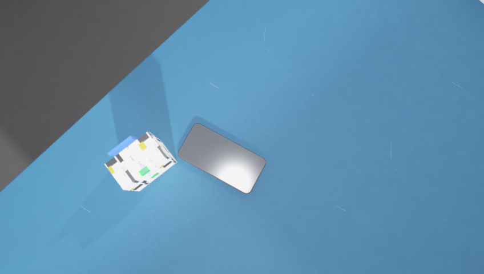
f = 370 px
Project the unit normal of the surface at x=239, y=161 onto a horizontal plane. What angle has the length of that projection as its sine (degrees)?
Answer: 0
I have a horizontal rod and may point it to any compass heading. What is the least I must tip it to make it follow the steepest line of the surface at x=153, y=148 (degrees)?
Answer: 0
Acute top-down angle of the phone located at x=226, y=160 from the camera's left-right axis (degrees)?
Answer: 29
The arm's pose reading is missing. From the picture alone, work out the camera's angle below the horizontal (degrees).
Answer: 80
